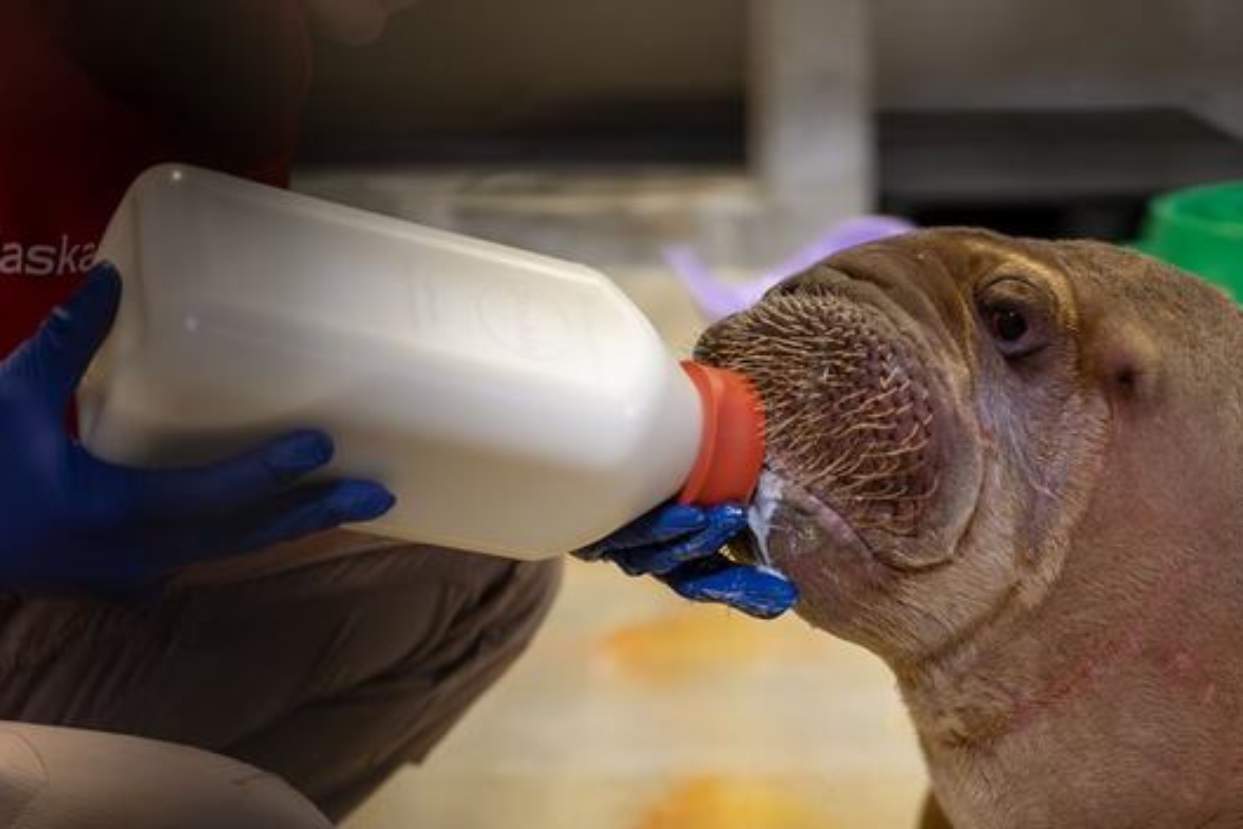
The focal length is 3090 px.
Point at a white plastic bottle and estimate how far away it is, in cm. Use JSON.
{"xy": [403, 368], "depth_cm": 120.6}
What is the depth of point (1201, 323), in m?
1.464
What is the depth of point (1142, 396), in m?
1.446
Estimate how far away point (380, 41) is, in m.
1.217
